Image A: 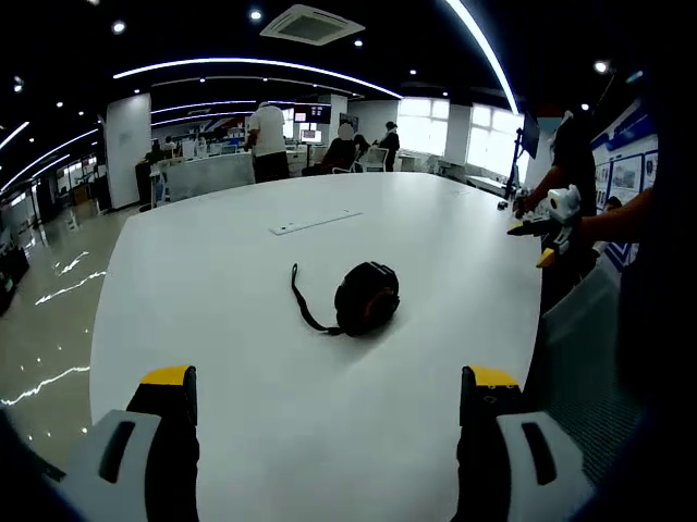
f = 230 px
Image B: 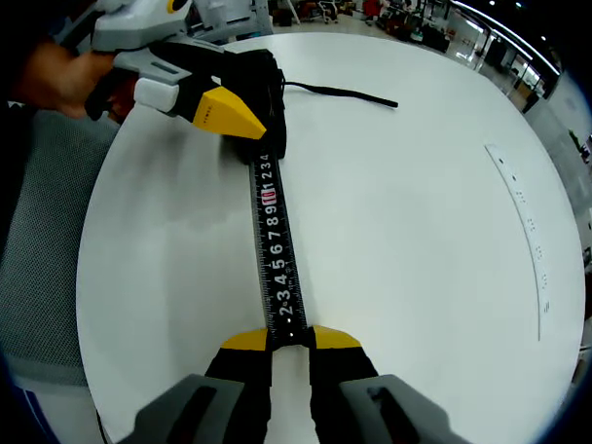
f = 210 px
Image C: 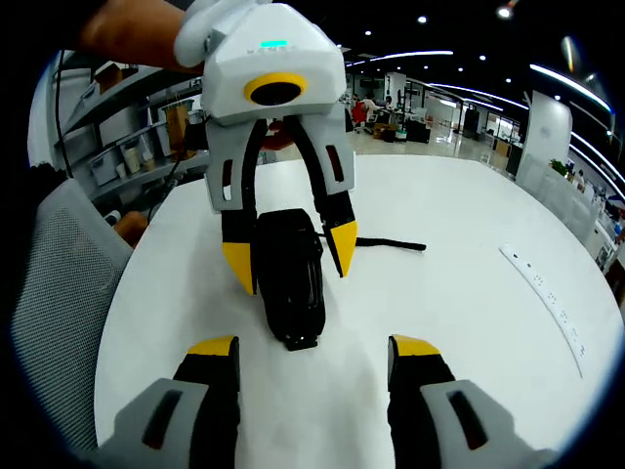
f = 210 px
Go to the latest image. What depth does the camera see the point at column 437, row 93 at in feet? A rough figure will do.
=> The distance between the camera and the point at column 437, row 93 comes out to 12 feet.
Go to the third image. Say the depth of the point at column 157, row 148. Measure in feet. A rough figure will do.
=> The estimated depth of the point at column 157, row 148 from the camera is 3 feet.
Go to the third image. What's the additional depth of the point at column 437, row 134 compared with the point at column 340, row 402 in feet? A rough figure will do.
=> The point at column 437, row 134 is more remote from the camera than the point at column 340, row 402 by 13 feet.
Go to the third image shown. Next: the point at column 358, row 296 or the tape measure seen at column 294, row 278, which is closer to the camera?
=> Out of the point at column 358, row 296 and the tape measure seen at column 294, row 278, closest to the camera is the tape measure seen at column 294, row 278.
